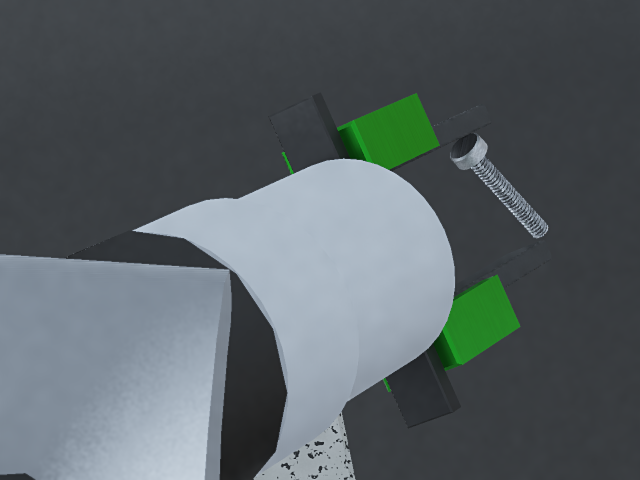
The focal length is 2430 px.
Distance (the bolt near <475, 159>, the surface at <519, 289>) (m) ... 1.05
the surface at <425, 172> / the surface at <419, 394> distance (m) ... 1.16
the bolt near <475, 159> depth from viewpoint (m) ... 0.75
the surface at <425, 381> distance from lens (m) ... 0.68
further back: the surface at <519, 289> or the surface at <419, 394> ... surface at <519, 289>
